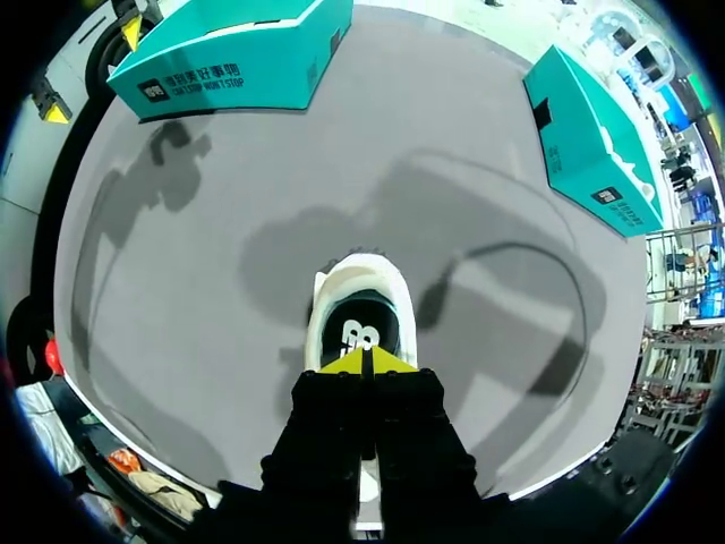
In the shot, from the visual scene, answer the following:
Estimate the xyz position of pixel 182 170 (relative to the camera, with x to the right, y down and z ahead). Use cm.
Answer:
(-26.0, -12.8, 24.6)

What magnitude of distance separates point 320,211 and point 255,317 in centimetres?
13.9

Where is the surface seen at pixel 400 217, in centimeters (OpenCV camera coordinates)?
(3.7, -5.1, 26.9)

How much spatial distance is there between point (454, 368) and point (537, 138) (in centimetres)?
41.4

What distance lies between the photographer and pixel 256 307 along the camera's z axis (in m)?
0.240

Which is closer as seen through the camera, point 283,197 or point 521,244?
point 283,197

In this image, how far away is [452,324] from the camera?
26.1 centimetres

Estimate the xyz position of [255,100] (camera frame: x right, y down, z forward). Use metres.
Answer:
(-0.154, -0.221, 0.248)

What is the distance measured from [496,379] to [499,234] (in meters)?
0.195

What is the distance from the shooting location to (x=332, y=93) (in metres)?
0.281

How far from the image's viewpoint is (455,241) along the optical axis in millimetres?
273

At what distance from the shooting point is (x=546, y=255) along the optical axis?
0.288 m

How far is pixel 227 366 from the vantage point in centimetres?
22.7

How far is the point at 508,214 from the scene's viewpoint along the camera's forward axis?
0.940 feet

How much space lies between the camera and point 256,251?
247 mm

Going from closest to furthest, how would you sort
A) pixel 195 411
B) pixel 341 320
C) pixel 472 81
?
pixel 341 320 < pixel 195 411 < pixel 472 81

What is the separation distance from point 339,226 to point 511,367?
29.4cm

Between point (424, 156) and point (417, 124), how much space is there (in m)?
0.056

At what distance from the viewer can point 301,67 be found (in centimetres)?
20.0

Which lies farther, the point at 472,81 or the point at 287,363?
the point at 472,81

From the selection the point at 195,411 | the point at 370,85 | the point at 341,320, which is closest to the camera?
the point at 341,320

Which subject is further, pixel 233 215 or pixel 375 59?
pixel 375 59

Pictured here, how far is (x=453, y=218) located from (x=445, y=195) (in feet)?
0.098
